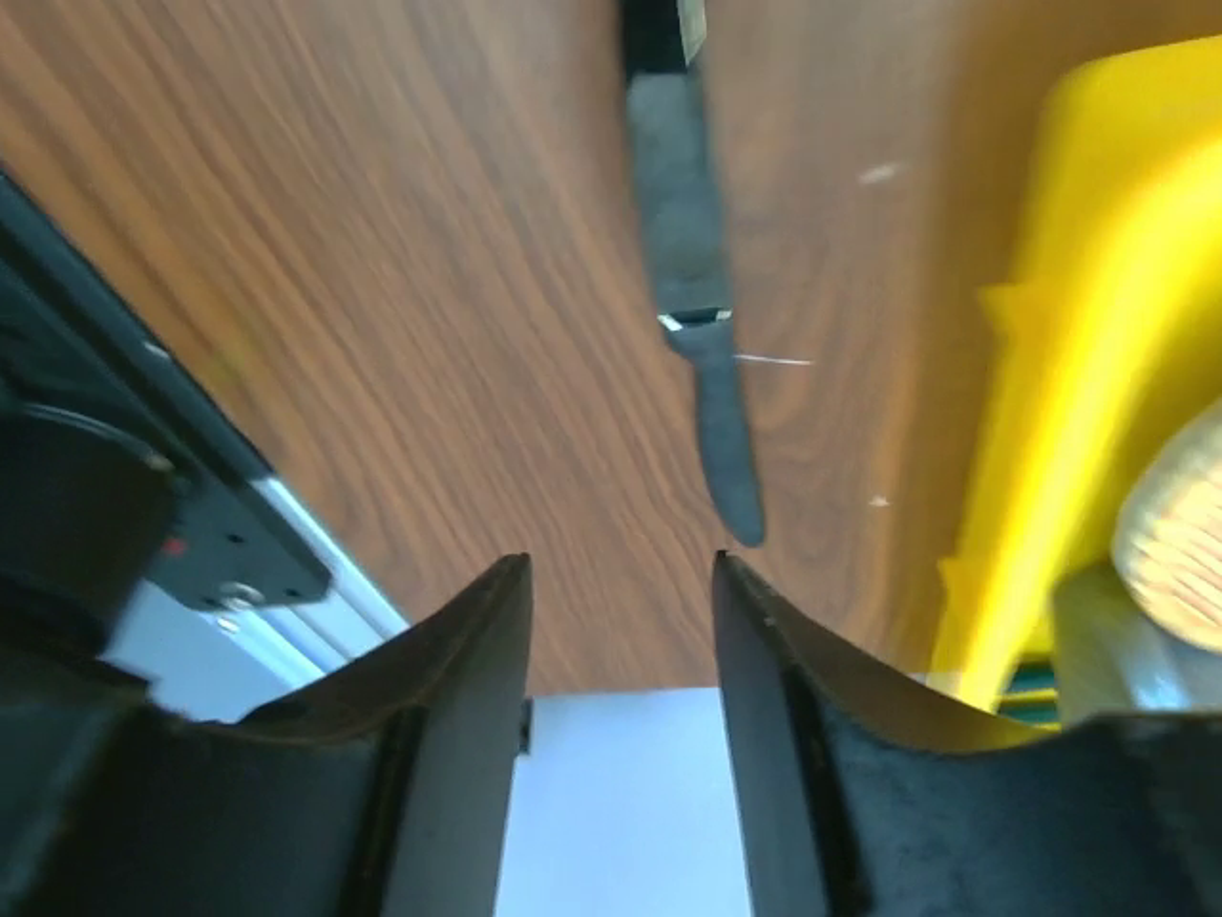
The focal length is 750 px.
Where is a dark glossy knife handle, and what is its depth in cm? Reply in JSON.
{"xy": [707, 344], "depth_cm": 21.4}
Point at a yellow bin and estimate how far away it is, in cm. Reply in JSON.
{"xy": [1110, 314], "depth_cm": 12.7}
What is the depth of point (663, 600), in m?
0.336
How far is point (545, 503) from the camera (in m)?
0.281
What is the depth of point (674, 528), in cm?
29.1
